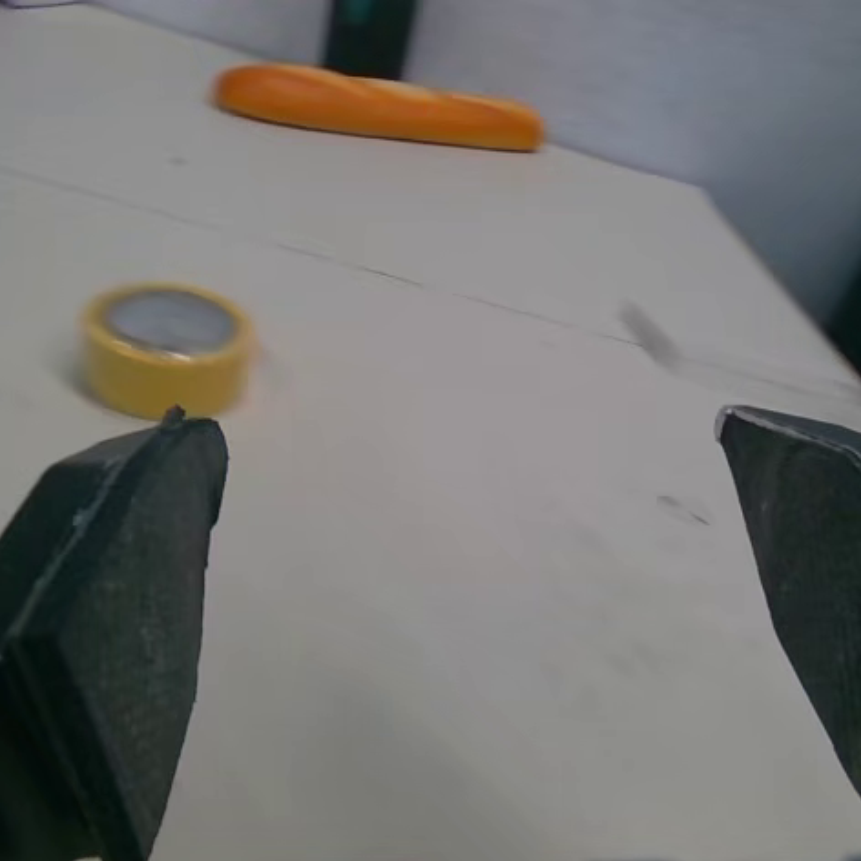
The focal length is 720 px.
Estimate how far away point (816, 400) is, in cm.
34.8
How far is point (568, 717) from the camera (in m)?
0.14
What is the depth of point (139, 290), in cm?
22.7
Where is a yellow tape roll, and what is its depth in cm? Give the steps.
Position in the image: (168, 345)
Opposite edges: (85, 355), (253, 346)
Apparent span = √((253 − 85)² + (355 − 346)²) = 168 px
Actual span ≈ 4.7 cm
Distance = focal length × actual span ÷ apparent span = 720 × 4.7 ÷ 168 = 20.1 cm
